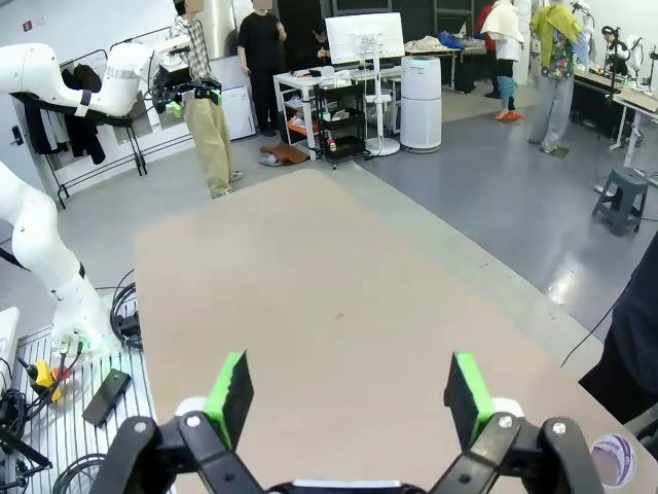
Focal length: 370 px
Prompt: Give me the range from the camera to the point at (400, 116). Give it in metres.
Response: About 3.526 m

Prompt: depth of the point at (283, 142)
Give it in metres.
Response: About 3.586 m

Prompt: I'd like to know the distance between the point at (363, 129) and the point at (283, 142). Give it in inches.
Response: About 34.7 in

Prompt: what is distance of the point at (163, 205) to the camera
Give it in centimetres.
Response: About 291.6 cm

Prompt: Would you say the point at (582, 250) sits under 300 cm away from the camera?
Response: Yep

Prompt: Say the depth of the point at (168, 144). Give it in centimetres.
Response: About 376.8 cm

